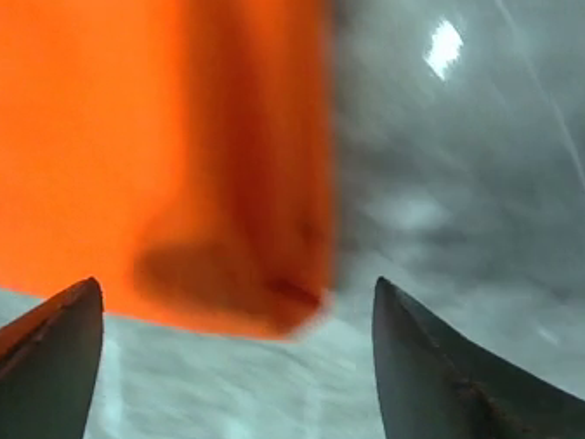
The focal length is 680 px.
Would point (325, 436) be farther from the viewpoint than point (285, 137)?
Yes.
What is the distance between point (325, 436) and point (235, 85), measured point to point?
11.6 centimetres.
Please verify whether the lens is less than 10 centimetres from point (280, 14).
No.
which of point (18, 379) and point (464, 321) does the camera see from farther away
Point (464, 321).
